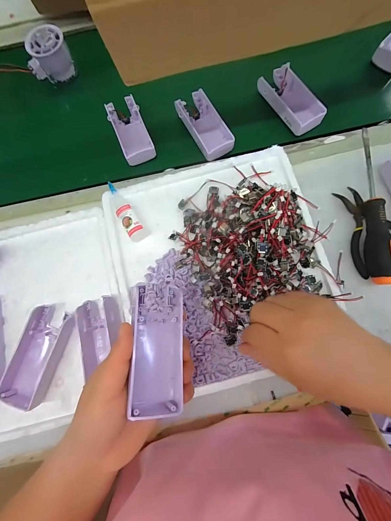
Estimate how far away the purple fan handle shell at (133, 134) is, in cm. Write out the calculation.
Edges: (125, 96), (150, 160)
Actual size ≈ 10.4 cm
Size in the image = √((150 − 125)² + (160 − 96)²) = 69 px
Focal length ≈ 250 px
Depth = focal length × actual size / size in the image = 250 × 10.4 / 69 = 37.7 cm
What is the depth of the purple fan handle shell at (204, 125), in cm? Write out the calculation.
Edges: (192, 93), (230, 152)
Actual size ≈ 10.5 cm
Size in the image = √((230 − 192)² + (152 − 93)²) = 70 px
Depth = focal length × actual size / size in the image = 250 × 10.5 / 70 = 37.5 cm
